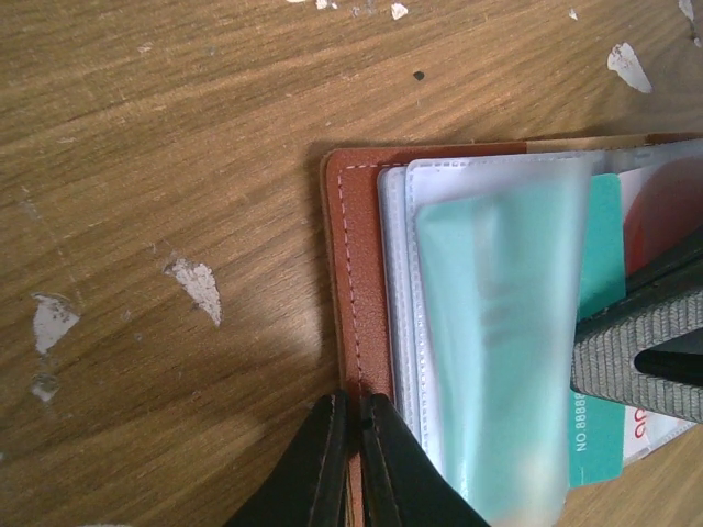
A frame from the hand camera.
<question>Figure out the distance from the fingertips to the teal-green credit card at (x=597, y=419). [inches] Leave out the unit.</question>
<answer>2.7</answer>
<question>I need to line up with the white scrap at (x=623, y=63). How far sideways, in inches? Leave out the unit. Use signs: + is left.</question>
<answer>-3.1</answer>
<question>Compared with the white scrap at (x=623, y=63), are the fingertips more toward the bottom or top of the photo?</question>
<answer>Bottom.</answer>
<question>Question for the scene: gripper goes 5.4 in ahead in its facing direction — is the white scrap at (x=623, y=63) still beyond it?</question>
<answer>Nope.</answer>
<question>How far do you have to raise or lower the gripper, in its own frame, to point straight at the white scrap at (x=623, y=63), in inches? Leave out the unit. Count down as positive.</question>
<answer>-2.8</answer>
